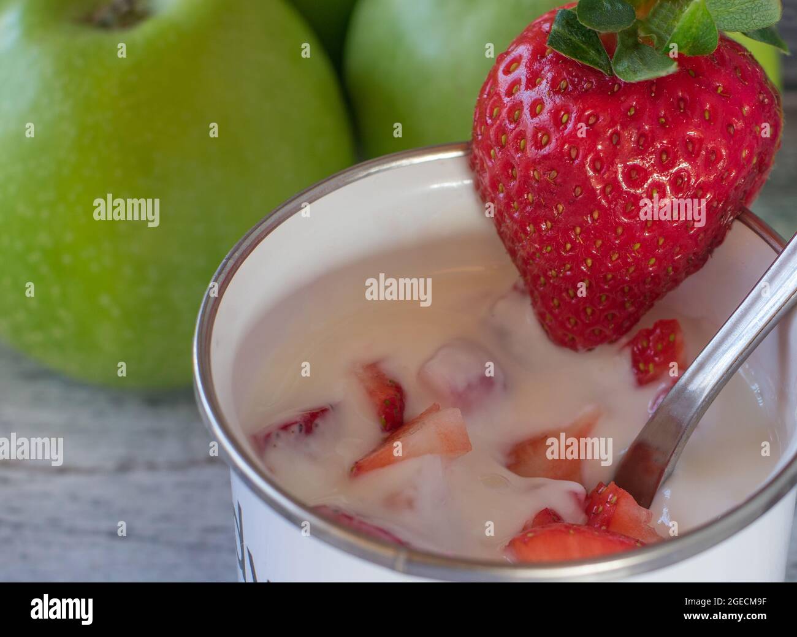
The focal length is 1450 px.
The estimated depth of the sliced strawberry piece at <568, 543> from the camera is 16.7 cm.
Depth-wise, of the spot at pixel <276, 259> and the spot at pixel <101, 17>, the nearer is the spot at pixel <276, 259>.
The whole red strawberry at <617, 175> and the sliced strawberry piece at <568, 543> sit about 4.8 cm from each other.
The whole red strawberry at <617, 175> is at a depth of 18.4 cm.
